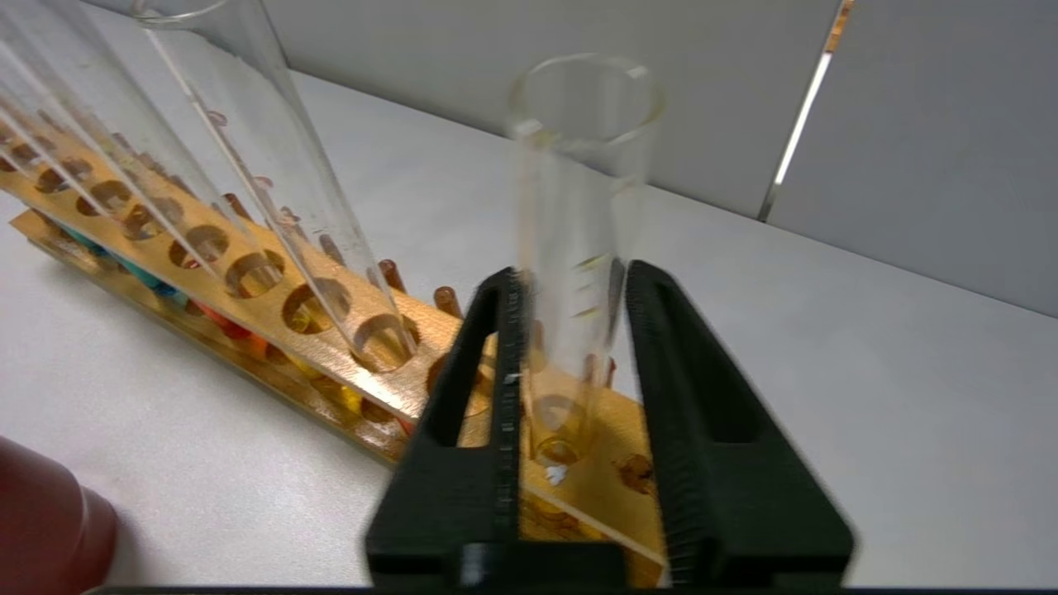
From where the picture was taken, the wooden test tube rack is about 13.6 centimeters away.
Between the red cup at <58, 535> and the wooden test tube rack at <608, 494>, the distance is 19.4 centimeters.
